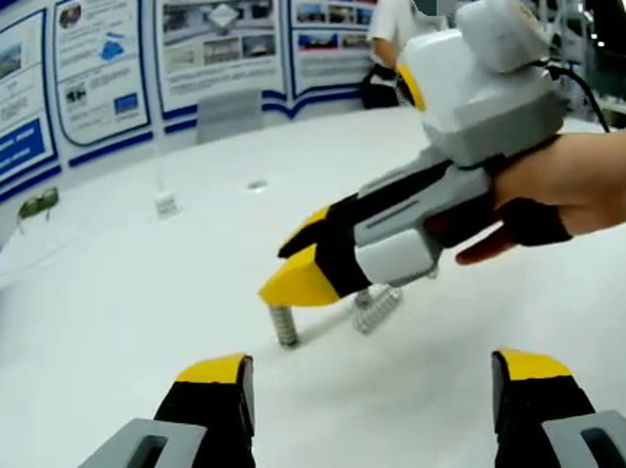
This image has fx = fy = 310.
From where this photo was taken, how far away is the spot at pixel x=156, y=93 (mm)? 1746 millimetres
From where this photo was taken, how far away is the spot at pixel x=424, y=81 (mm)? 115 millimetres
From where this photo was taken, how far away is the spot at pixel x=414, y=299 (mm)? 255 millimetres
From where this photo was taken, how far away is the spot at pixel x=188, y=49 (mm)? 1713 millimetres
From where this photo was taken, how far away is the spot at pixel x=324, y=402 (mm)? 183 millimetres
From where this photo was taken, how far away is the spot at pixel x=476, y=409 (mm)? 152 millimetres
